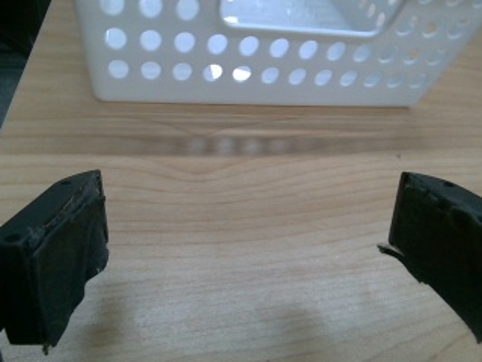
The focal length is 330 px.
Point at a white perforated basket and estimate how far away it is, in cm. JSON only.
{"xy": [253, 52], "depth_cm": 15.6}
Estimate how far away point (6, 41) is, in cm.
112.5
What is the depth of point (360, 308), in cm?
12.1
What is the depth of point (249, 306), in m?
0.116
